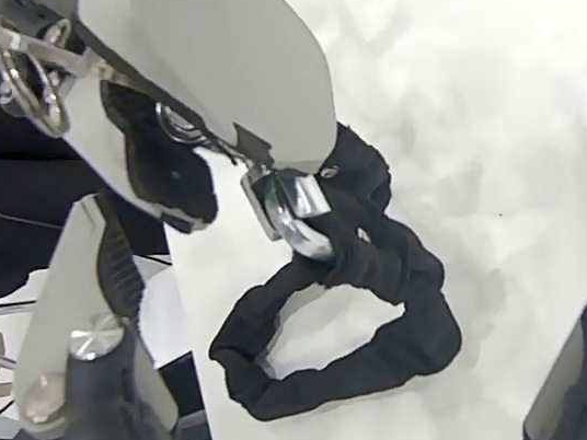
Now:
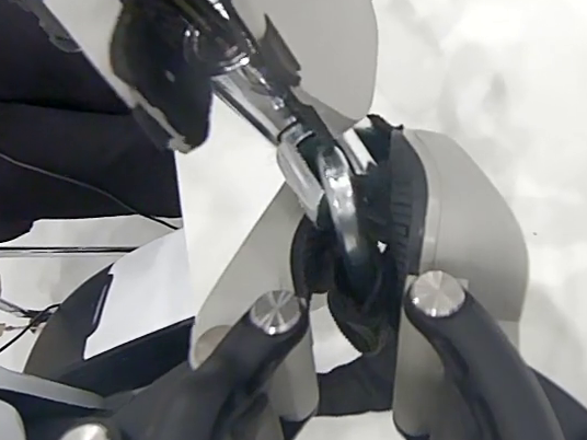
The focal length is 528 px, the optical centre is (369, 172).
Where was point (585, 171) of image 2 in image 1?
[540, 149]
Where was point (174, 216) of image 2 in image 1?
[163, 252]
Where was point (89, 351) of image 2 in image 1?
hidden
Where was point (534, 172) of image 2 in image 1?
[494, 157]
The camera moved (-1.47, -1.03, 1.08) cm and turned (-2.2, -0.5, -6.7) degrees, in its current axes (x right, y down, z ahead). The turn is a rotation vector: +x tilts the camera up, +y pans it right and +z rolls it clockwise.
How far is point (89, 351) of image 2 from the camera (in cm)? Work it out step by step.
In image 1: hidden, so can't triangulate
Estimated depth: about 70.5 cm
